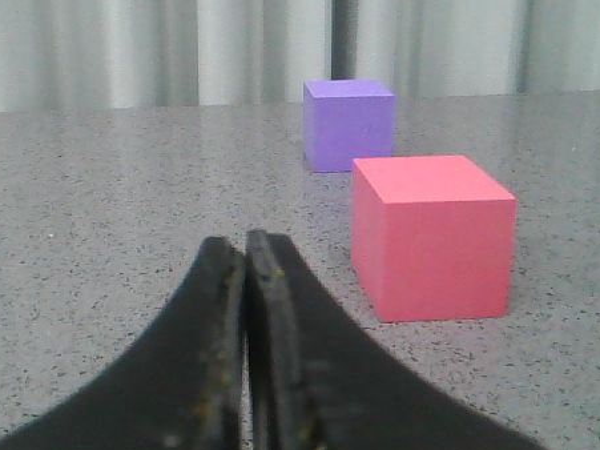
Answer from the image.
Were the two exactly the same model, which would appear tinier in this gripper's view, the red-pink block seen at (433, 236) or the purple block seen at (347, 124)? The purple block.
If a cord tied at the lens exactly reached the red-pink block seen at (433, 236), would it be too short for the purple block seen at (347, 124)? Yes.
